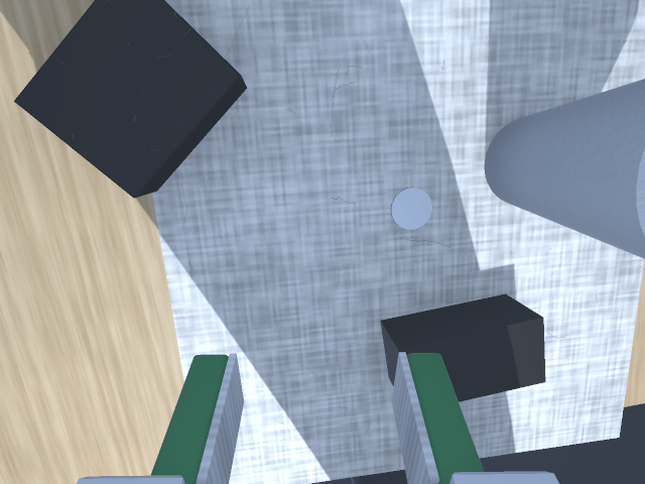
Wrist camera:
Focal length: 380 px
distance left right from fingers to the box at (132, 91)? left by 74 mm
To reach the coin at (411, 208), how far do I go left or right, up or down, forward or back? right by 52 mm, up by 5 mm and forward by 110 mm
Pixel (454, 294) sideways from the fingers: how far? right by 82 mm
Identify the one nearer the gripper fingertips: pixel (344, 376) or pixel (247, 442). pixel (344, 376)
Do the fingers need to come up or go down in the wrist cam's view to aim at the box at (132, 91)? up
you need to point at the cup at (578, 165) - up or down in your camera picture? up
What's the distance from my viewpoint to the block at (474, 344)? around 197 mm
